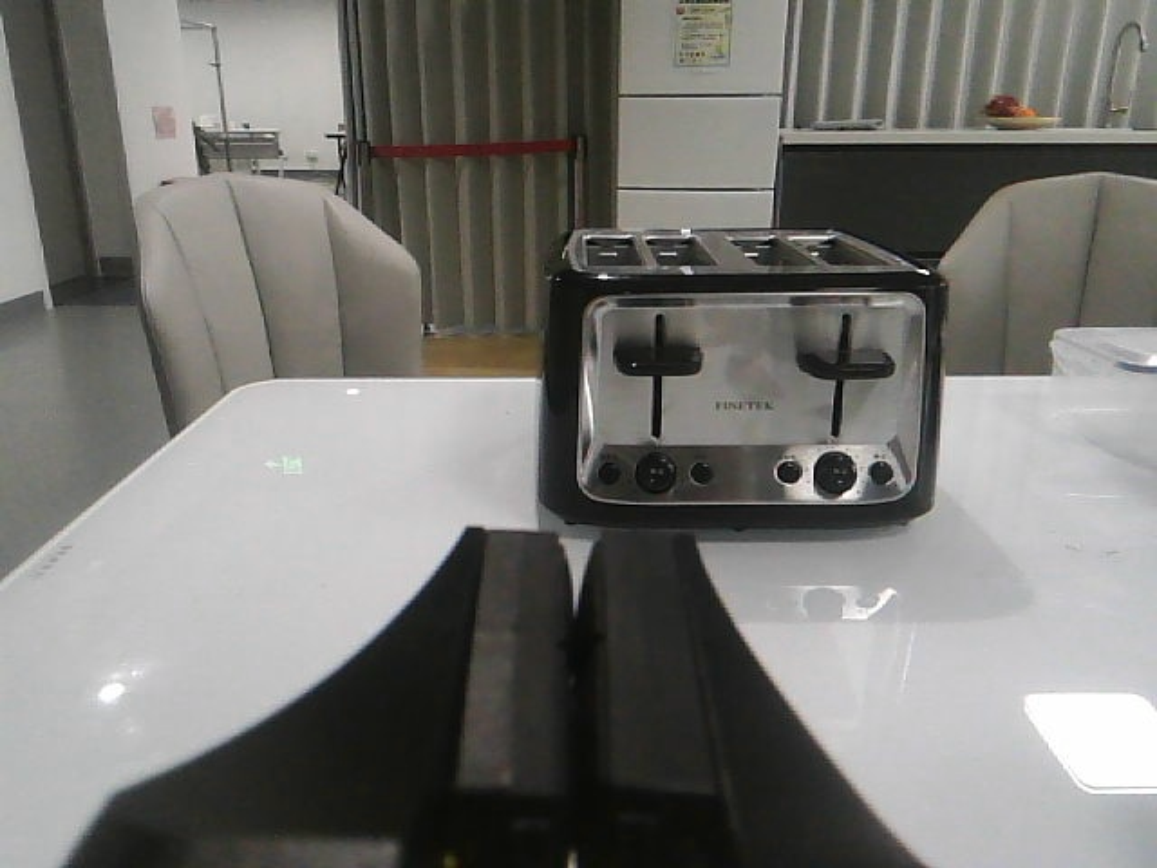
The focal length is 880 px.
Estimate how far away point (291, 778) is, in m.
0.064
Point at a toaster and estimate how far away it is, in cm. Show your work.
Position in the image: (742, 378)
Opposite edges: (543, 378), (940, 378)
Apparent span = 940 - 543 = 397 px
Physical span ≈ 25.2 cm
Depth = focal length × physical span / apparent span = 880 × 25.2 / 397 = 55.9 cm
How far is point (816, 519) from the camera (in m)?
0.579
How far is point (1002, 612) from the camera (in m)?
0.504
